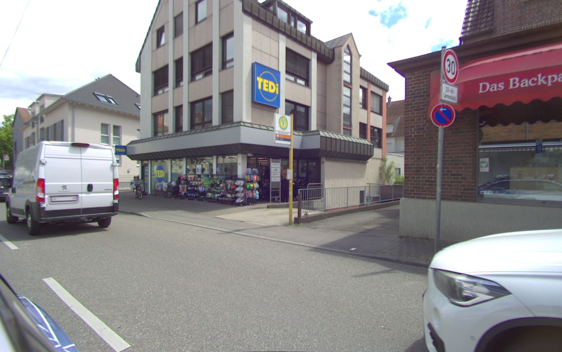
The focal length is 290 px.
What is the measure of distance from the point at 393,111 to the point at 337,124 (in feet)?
86.4

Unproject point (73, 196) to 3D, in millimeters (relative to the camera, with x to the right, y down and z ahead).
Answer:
(-5166, 536, 7447)

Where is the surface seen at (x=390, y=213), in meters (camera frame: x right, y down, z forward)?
(4.84, 1.60, 12.44)

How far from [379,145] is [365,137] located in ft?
10.7

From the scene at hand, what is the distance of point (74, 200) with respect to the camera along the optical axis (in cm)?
754

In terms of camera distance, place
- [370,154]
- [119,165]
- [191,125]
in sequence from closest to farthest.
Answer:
1. [119,165]
2. [191,125]
3. [370,154]

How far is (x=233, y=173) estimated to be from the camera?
16388mm

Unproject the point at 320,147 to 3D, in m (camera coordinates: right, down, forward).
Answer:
(2.39, -1.43, 16.02)

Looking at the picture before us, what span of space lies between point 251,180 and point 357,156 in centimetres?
861

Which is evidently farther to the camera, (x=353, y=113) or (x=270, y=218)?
(x=353, y=113)

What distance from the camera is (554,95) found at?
4.64m

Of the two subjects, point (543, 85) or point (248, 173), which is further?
point (248, 173)

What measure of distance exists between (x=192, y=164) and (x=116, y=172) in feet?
34.3

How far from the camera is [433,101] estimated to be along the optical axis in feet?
20.7

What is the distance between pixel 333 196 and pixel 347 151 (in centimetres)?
288

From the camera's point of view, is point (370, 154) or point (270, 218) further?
point (370, 154)

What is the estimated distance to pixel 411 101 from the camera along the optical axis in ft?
23.3

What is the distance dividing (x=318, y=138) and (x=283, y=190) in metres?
3.51

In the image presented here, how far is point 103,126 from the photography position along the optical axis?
99.2ft

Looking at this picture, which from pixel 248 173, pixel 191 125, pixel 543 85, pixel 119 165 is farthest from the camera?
pixel 191 125

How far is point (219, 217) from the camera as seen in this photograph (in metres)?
11.5

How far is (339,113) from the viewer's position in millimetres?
20903

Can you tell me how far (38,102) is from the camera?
118 feet
